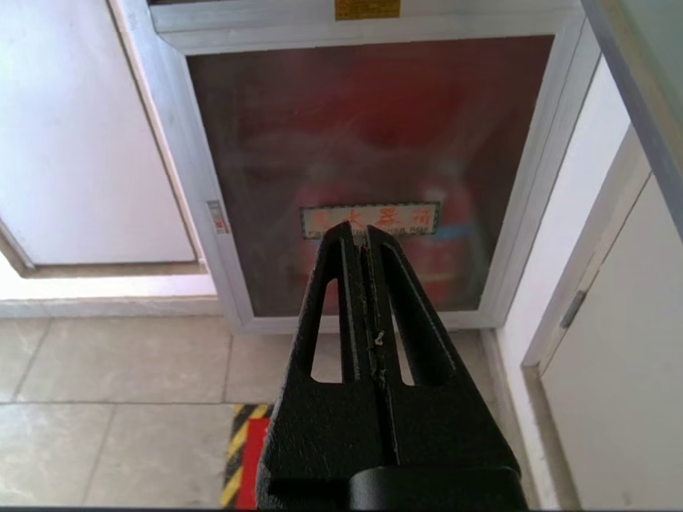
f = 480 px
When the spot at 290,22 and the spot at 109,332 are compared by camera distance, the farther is the spot at 109,332.
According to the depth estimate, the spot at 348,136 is 812 millimetres from the camera.
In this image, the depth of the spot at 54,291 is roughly 1384 millimetres.
